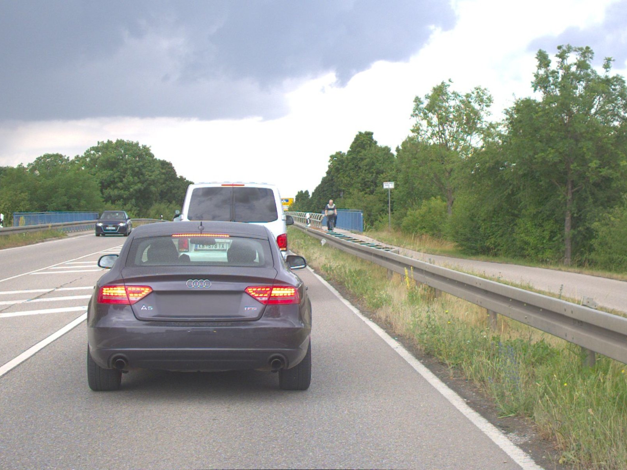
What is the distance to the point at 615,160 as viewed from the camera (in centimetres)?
3852

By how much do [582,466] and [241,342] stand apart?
127 inches

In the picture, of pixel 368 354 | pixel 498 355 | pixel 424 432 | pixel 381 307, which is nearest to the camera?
pixel 424 432

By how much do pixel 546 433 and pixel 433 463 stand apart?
124 centimetres

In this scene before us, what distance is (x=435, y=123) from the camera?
2002 inches

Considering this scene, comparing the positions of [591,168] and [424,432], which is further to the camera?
[591,168]

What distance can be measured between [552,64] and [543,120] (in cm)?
184

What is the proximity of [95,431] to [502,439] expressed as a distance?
2772mm

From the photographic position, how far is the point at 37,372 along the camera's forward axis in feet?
40.8

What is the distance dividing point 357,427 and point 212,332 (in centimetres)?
137

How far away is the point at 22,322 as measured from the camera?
17923 mm

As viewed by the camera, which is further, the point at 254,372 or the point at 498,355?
the point at 498,355

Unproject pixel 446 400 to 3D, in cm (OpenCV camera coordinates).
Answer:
(106, 131, 1074)

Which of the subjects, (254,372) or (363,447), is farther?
(254,372)

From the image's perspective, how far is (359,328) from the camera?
56.5 ft

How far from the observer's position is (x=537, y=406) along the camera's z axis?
946 centimetres

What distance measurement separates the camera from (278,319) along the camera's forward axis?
402 inches

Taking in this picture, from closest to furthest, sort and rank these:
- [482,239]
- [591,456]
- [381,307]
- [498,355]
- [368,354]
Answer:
1. [591,456]
2. [498,355]
3. [368,354]
4. [381,307]
5. [482,239]

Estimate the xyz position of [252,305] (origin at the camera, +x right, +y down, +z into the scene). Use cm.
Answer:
(-47, 53, 1020)

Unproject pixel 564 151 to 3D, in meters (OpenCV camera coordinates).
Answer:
(6.52, -2.16, 34.97)

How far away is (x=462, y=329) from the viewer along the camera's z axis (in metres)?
14.2

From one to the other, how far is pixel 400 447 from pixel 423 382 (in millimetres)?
3217

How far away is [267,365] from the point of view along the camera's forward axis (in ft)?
33.2
